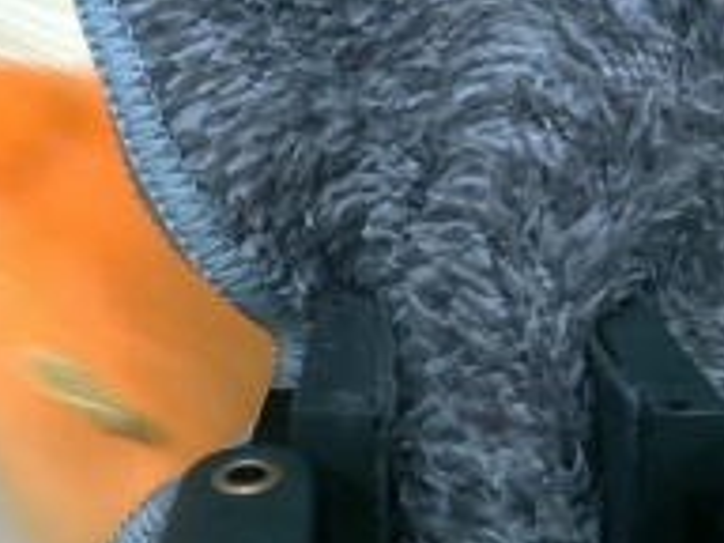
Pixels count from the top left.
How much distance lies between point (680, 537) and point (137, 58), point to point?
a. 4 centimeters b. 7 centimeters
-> b
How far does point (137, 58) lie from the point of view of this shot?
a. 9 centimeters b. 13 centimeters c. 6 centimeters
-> a
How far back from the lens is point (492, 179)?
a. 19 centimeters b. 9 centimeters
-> b
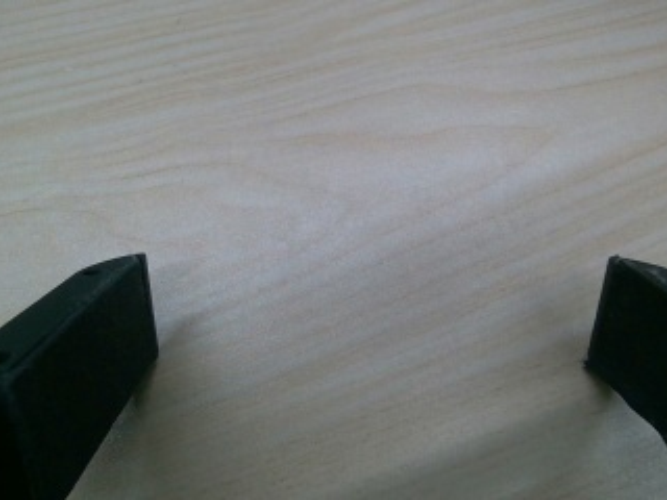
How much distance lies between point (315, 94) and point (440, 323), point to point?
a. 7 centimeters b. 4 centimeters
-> a
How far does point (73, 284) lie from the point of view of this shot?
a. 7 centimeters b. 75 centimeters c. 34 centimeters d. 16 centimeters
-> a
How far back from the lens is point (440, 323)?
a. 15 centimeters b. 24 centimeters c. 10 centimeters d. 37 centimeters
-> c
